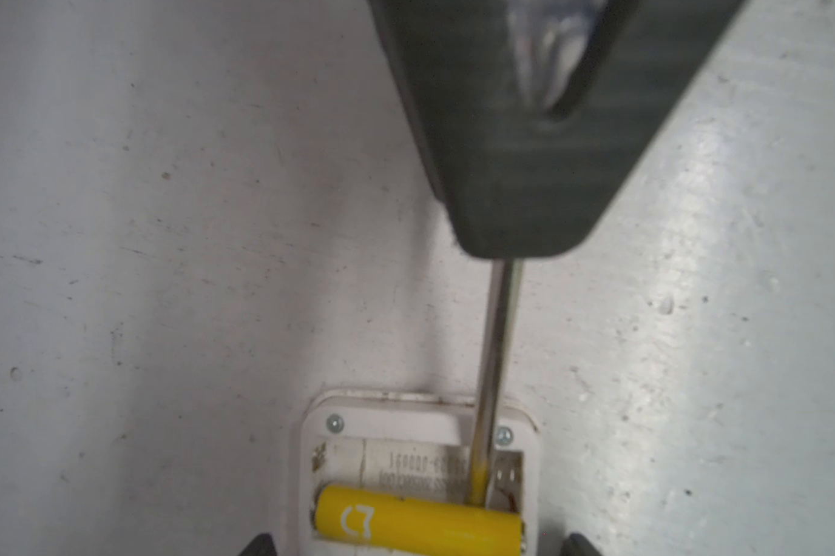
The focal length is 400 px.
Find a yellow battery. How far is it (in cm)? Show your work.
Position in the image: (470, 535)
Endpoints: (316, 506), (520, 544)
Size in the image = sqrt((520 - 316)^2 + (544 - 506)^2) = 208 px
Real size: about 4.5 cm
Distance = focal length * real size / size in the image = 400 * 4.5 / 208 = 8.7 cm
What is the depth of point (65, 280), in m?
0.110
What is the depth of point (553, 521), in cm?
9.7
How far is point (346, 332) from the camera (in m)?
0.102
